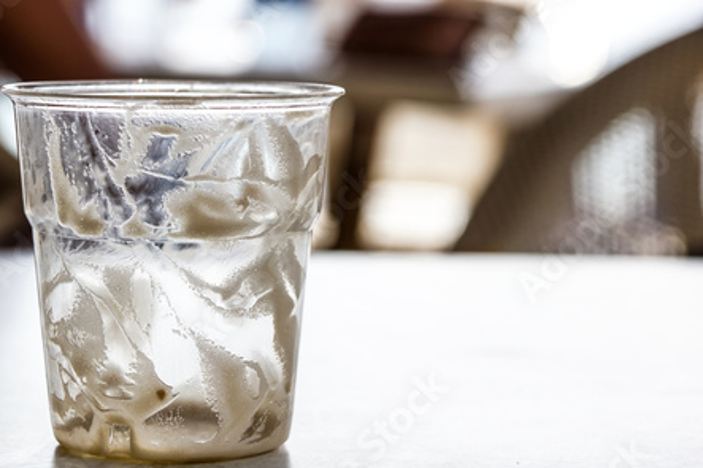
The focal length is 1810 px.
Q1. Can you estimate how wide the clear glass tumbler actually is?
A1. Approximately 8.3 cm

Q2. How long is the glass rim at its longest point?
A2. Approximately 7.6 cm

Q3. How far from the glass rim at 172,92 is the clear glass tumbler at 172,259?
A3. Approximately 5.4 cm

